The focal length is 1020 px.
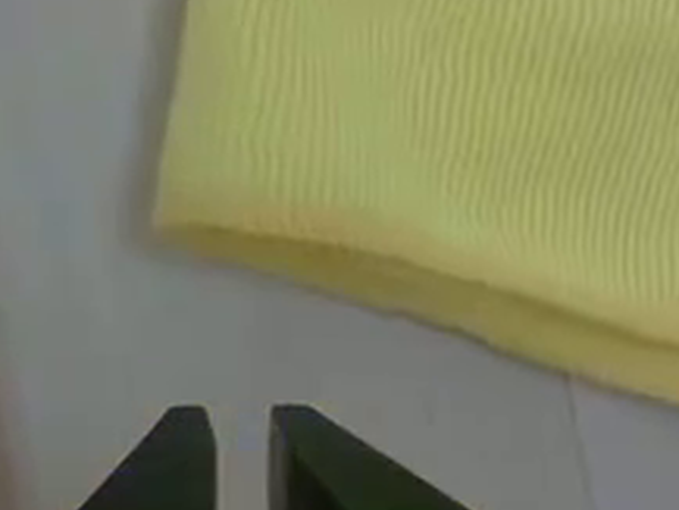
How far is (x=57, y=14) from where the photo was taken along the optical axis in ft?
0.512

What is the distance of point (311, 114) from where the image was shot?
159mm

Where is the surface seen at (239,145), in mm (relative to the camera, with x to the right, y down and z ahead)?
(-16, -17, 155)

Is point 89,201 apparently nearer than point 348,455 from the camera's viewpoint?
No

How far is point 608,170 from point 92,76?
0.085 meters

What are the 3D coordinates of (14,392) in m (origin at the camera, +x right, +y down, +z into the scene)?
(-0.050, 0.021, 0.150)

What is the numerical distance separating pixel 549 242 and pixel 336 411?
4.3cm

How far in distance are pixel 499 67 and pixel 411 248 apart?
3.3cm

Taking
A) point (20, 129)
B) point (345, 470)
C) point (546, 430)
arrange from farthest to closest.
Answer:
point (546, 430)
point (20, 129)
point (345, 470)

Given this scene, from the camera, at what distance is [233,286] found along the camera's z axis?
163 mm

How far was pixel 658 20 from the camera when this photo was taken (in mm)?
179

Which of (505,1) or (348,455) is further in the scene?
(505,1)

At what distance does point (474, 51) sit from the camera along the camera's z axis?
0.170m

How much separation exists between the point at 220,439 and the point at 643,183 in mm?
81

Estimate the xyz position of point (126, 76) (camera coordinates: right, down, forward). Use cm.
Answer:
(-3.4, -2.9, 15.9)

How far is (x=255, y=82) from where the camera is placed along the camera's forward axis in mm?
156

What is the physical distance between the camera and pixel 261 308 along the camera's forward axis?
16.5cm

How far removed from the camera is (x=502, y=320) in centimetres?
17.5

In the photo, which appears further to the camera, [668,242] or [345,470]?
[668,242]

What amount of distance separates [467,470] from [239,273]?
5.1 cm

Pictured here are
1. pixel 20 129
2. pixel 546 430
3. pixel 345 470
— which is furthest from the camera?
pixel 546 430

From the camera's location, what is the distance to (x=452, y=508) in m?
0.082

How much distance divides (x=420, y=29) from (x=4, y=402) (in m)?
0.088
